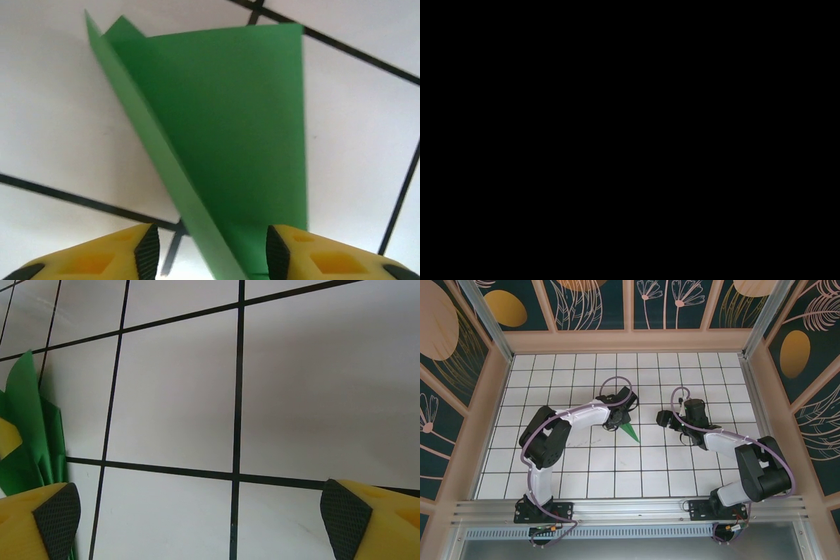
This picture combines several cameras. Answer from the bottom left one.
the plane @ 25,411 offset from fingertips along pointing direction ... 146 millimeters
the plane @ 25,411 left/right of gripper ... Left
